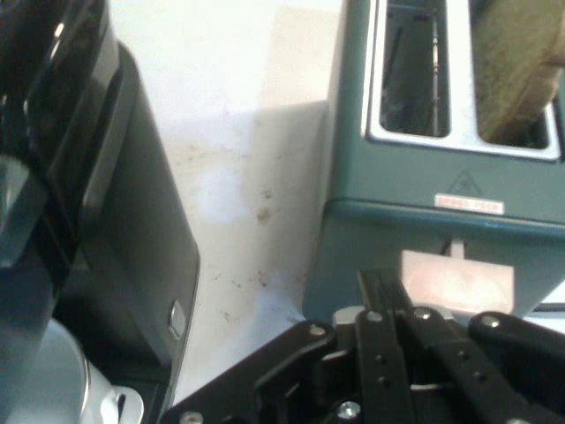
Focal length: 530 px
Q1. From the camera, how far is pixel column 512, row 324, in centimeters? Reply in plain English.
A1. Maybe 13.6 cm.

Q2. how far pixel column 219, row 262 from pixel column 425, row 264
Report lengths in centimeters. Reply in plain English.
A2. About 19.4 cm.

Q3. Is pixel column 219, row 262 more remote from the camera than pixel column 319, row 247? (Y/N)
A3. Y

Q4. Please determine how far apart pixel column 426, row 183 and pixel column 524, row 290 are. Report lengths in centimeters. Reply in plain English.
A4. The distance is about 9.0 cm.

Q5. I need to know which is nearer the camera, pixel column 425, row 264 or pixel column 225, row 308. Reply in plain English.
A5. The closer one is pixel column 425, row 264.

